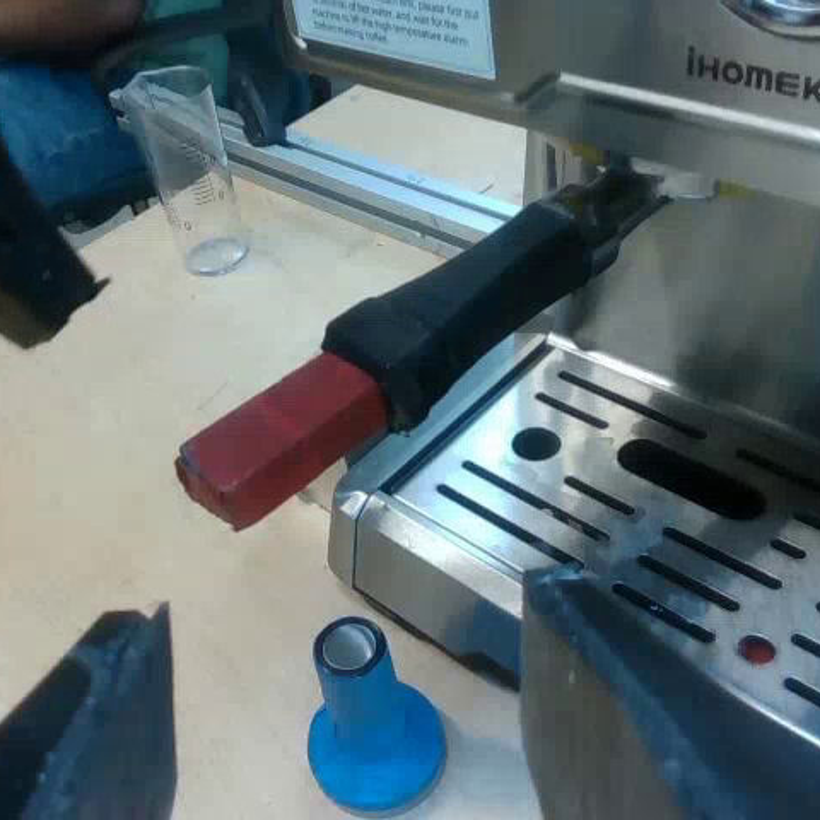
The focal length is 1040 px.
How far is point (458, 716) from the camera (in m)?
0.40
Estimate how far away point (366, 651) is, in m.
0.34
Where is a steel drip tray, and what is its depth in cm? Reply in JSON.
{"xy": [651, 496], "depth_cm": 38.2}
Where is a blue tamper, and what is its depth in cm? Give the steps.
Location: (374, 728)
Edge pixels: (315, 715), (441, 715)
Apparent size = 441 - 315 = 126 px
Real size: about 4.7 cm
Depth = focal length * real size / apparent size = 1040 * 4.7 / 126 = 38.8 cm
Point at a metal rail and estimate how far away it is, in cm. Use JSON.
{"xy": [361, 181], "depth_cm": 64.8}
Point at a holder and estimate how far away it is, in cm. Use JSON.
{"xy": [479, 299], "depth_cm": 26.1}
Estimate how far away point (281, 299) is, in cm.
61.7
